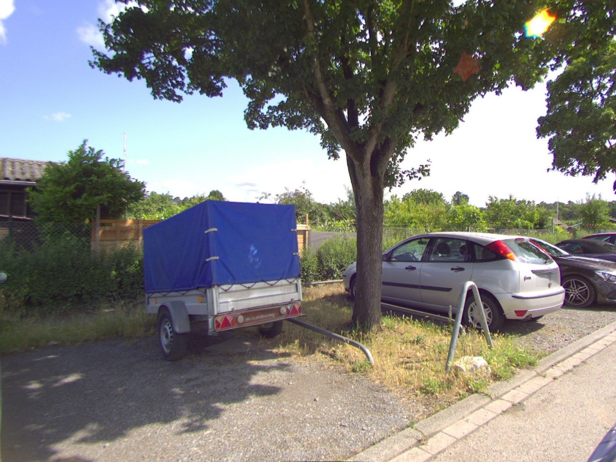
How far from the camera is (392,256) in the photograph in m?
7.12

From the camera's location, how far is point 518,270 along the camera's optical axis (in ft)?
17.2

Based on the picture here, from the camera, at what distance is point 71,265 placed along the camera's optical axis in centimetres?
737

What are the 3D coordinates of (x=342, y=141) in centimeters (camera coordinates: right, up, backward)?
(44, 107, -474)

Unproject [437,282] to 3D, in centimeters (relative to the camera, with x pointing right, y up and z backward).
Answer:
(212, -81, -616)

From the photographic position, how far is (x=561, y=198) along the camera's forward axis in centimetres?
3815

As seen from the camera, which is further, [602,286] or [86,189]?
[86,189]

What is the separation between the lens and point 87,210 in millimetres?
8054

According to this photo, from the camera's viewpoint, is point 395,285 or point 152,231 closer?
point 152,231

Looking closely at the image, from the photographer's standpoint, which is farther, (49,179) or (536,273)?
(49,179)

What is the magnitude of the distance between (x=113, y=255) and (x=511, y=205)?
104ft

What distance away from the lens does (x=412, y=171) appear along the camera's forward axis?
5.61 m

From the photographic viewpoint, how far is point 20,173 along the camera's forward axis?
351 inches

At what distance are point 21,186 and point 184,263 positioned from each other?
6.65 meters

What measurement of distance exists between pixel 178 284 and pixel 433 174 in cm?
374

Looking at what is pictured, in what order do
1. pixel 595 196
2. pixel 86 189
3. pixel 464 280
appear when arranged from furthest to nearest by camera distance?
pixel 595 196 > pixel 86 189 > pixel 464 280

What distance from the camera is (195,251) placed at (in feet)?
13.8

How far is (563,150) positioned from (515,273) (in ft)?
37.5

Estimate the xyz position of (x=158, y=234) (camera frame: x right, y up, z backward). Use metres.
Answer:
(-1.94, -0.05, -5.11)

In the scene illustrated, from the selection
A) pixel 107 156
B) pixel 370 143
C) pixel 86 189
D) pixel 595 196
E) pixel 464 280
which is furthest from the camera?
pixel 595 196

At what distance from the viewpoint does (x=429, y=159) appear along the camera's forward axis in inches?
214

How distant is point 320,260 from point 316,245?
95 cm

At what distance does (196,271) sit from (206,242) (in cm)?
38
